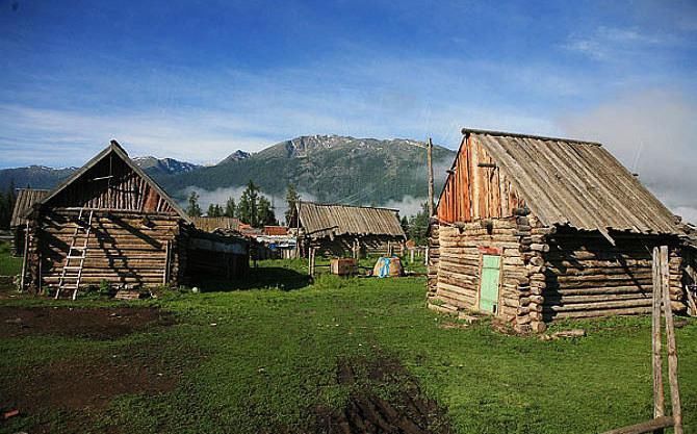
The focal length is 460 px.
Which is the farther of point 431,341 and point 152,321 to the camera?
point 152,321

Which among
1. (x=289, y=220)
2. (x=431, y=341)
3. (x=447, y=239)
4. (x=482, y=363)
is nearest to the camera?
(x=482, y=363)

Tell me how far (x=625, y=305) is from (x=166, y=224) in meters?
18.8

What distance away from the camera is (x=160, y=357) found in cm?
1091

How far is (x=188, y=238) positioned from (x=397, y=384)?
17.1 metres

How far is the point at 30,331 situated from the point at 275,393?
9095 millimetres

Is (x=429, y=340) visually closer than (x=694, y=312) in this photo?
Yes

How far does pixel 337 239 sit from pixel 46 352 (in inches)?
1275

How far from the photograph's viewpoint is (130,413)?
752cm

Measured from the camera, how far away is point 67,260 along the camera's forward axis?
19.1m

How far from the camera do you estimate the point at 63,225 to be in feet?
65.7

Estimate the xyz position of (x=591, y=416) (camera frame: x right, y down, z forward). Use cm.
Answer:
(404, 332, 760)

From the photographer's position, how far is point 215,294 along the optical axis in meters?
20.7

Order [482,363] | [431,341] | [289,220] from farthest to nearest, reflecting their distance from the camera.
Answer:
1. [289,220]
2. [431,341]
3. [482,363]

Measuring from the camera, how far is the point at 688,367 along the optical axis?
10344 mm

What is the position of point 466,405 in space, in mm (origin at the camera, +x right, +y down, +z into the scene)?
(2095, 3340, 8102)

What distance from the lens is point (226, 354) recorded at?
439 inches

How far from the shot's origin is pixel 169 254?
67.7 feet

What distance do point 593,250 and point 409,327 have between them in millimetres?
6750

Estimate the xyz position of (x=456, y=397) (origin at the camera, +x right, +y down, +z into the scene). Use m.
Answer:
(2.01, 3.36, 8.52)

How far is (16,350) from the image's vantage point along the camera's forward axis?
11.1 m

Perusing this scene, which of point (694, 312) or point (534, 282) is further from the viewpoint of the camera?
point (694, 312)

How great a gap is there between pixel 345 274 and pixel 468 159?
12.7 metres
